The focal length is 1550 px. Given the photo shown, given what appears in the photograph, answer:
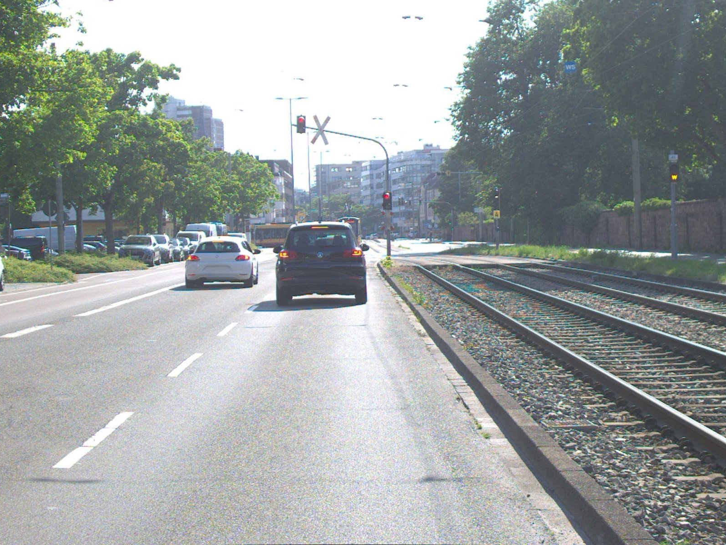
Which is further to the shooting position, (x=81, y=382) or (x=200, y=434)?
(x=81, y=382)

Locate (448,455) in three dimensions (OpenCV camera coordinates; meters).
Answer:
(0.55, 1.17, 10.04)

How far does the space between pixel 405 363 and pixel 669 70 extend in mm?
40367

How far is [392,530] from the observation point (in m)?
7.73

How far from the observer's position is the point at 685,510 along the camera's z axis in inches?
313

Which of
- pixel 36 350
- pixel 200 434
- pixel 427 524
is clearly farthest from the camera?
pixel 36 350

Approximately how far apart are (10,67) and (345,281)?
2124 centimetres

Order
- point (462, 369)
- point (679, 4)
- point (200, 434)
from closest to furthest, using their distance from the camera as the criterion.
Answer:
point (200, 434)
point (462, 369)
point (679, 4)

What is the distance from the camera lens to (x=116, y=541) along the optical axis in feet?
24.4

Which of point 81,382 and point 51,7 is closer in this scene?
point 81,382

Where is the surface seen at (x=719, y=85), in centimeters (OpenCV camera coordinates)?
(1286, -670, 5622)

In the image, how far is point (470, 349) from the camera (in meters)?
17.1

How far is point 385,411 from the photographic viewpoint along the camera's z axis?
1234 centimetres

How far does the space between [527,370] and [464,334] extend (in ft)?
14.0

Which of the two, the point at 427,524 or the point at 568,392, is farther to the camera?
the point at 568,392

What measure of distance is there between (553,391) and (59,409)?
13.7ft

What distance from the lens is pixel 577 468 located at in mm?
8811

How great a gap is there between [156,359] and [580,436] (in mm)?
7569

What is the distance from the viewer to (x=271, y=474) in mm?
9238

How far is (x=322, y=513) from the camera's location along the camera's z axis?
8092mm

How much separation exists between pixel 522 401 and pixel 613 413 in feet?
2.31

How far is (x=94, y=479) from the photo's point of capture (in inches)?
366

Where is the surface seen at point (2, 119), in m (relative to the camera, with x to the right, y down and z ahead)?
(-12.88, -5.43, 55.40)
